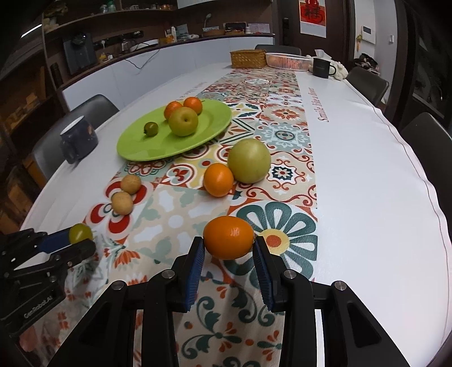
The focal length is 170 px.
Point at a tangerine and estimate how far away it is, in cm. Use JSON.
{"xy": [192, 102], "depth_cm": 30.0}
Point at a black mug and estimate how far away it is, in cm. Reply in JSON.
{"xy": [321, 66], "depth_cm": 56.4}
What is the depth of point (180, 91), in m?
0.506
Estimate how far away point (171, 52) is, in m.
1.160
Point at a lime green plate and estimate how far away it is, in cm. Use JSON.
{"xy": [134, 145], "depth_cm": 26.9}
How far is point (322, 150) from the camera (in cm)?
23.2
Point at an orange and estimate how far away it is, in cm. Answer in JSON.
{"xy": [228, 236], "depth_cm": 10.8}
